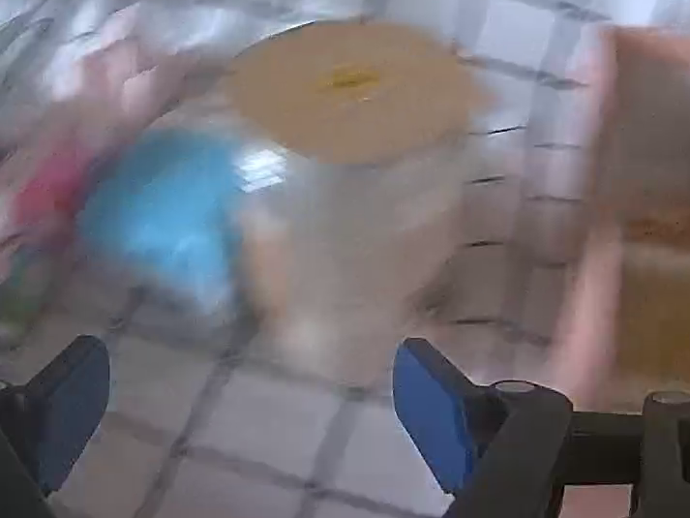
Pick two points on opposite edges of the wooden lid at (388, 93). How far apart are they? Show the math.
Actual span ≈ 6.8 cm
Edge pixels: (227, 93), (477, 93)
Span in pixels = 477 - 227 = 250 px
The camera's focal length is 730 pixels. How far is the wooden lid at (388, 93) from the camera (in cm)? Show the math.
Distance from the camera = focal length * actual span / span in pixels = 730 * 6.8 / 250 = 19.9 cm
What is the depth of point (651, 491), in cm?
6.2
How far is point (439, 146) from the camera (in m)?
0.17
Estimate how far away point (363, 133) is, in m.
0.18
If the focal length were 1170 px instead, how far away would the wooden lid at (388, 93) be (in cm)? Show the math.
Distance from the camera = focal length * actual span / span in pixels = 1170 * 6.8 / 250 = 31.8 cm
